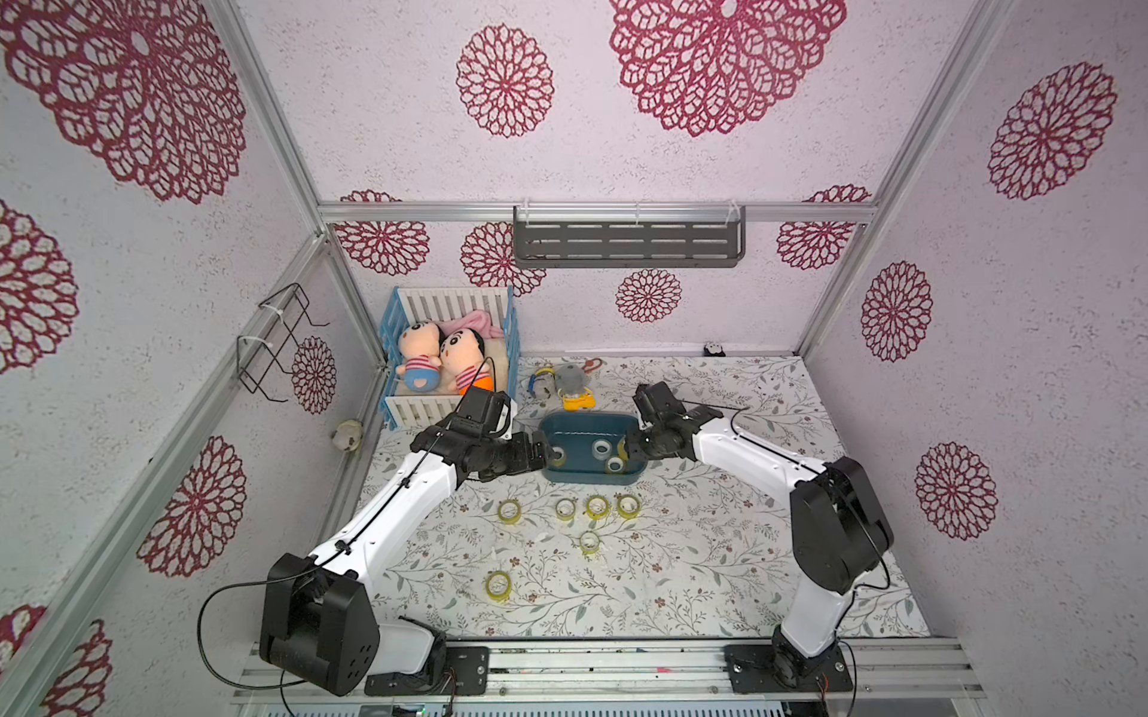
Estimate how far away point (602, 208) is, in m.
0.935
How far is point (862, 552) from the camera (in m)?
0.496
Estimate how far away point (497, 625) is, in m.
0.805
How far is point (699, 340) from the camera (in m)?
1.269
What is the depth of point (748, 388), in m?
1.176
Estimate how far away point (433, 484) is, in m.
0.535
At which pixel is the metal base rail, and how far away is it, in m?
(524, 674), 0.770 m
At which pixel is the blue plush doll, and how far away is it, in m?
(420, 343), 1.074 m
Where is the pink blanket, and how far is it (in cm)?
(481, 321), 112.6 cm
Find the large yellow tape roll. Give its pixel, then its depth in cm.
(509, 512), 94.5 cm
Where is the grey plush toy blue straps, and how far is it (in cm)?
(542, 383), 111.2 cm
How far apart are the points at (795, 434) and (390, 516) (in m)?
0.945
